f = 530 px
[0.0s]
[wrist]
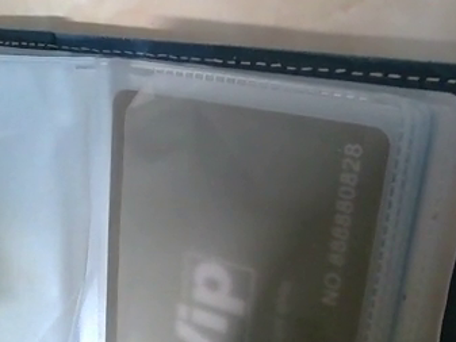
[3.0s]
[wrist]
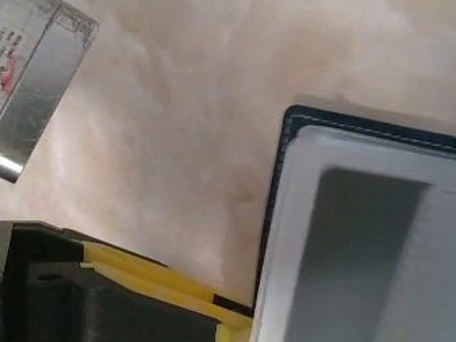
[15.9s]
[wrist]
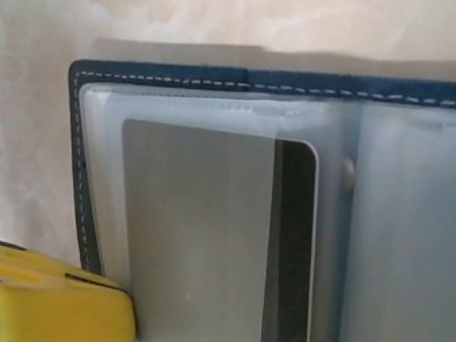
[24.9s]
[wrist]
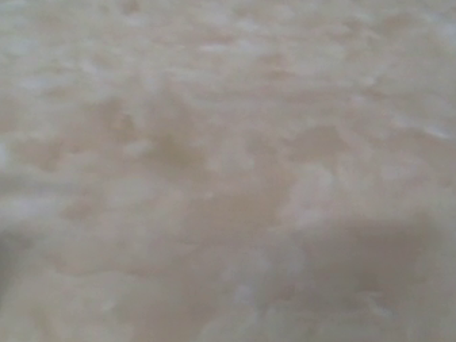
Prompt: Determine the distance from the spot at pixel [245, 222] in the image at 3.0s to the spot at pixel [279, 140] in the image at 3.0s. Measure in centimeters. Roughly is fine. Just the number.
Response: 3

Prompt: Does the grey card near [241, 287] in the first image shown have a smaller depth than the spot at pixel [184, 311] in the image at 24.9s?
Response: Yes

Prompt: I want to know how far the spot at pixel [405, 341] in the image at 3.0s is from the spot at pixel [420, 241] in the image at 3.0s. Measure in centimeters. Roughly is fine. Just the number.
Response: 3

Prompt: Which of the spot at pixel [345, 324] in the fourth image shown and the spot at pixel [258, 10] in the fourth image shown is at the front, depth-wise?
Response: spot at pixel [345, 324] in the fourth image shown

